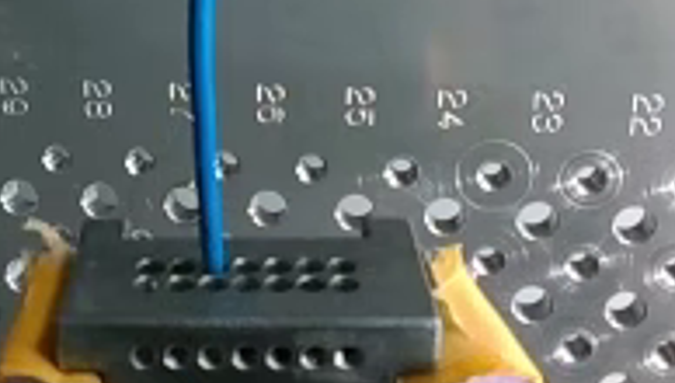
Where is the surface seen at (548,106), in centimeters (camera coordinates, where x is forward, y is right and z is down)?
(23.1, 4.5, -1.8)

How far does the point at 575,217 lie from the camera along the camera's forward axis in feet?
0.78

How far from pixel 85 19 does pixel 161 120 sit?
0.03m

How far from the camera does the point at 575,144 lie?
233 mm

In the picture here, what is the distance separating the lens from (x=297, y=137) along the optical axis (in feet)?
0.77

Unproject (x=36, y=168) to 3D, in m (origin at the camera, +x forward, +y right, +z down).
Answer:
(0.241, -0.071, -0.005)

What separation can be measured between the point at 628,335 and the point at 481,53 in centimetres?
7.3

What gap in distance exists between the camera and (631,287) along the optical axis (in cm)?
24.3

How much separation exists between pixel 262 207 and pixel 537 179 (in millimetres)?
61

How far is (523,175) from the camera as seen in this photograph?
0.774 feet

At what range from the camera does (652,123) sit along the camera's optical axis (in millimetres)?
231

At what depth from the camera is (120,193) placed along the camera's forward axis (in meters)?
0.24

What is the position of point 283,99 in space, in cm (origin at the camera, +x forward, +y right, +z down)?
(23.3, -1.2, -2.1)

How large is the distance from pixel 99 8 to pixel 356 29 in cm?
5.8

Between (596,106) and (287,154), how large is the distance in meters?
0.07

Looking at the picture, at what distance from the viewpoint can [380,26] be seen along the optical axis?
22.7cm

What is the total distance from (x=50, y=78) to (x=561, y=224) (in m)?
0.12

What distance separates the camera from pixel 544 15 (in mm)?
225
